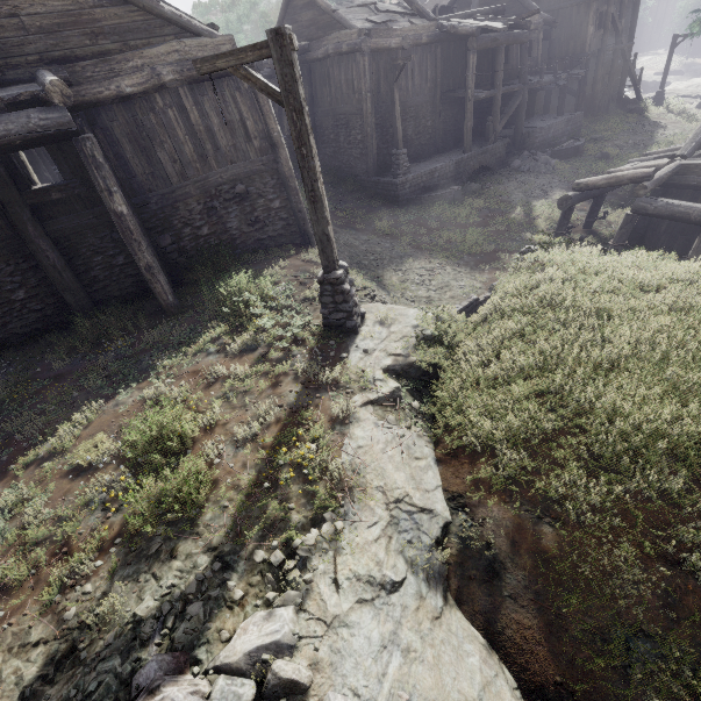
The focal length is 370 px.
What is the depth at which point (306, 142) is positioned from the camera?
5.91 m

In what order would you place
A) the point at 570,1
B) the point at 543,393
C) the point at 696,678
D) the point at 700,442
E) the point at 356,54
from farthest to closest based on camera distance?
the point at 570,1, the point at 356,54, the point at 543,393, the point at 700,442, the point at 696,678

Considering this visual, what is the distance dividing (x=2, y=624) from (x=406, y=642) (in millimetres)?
4345

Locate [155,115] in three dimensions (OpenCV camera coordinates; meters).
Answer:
(-5.02, -6.02, 9.74)

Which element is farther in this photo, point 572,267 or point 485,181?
point 485,181

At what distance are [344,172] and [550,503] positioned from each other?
21.2 metres

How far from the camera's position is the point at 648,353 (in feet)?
16.0

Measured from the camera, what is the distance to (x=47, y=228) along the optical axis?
9.36 meters

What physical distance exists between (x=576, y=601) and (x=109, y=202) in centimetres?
1031

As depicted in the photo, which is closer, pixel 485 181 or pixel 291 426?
pixel 291 426

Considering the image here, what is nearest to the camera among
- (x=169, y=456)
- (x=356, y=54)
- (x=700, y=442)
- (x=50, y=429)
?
(x=700, y=442)

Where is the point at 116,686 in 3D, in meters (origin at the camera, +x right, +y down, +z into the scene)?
(-2.15, 3.10, 3.36)

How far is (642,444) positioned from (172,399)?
22.5 ft

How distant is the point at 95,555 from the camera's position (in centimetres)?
445

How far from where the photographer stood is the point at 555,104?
3045cm

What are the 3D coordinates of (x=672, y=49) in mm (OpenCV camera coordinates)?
(25651, -23916, 30115)

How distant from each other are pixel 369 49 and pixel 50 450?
65.6 feet

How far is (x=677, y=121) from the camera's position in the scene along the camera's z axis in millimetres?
28008

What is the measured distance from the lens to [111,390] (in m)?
7.18

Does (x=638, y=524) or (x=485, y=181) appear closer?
(x=638, y=524)

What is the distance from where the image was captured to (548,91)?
1052 inches

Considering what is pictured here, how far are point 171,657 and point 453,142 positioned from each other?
85.6ft

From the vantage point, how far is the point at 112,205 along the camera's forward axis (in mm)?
8138
